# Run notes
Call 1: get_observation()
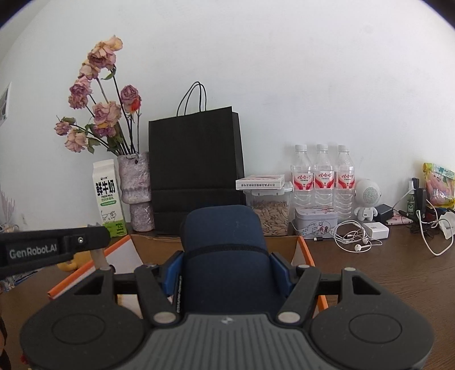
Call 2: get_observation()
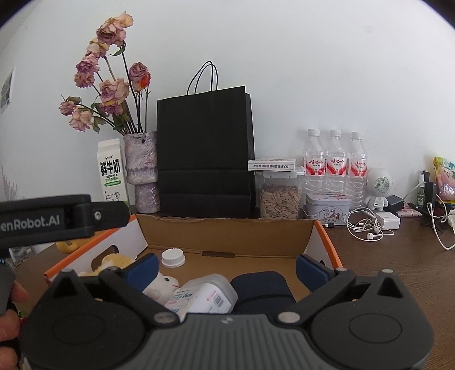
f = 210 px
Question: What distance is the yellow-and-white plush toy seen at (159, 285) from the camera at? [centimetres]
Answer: 22.2 cm

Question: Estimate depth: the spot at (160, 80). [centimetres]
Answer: 58.3 cm

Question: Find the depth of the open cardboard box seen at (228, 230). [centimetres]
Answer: 35.0 cm

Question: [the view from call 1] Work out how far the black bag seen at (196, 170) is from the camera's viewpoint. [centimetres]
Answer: 53.4 cm

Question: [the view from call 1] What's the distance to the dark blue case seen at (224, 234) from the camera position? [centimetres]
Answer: 13.2 cm

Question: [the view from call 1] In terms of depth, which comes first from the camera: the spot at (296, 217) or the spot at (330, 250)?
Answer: the spot at (330, 250)

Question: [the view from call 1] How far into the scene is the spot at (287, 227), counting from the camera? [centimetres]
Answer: 51.9 cm

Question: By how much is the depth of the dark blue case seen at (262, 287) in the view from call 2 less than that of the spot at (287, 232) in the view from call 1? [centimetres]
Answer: 30.3 cm

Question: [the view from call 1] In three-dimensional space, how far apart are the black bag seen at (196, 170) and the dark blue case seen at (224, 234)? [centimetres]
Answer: 42.4 cm

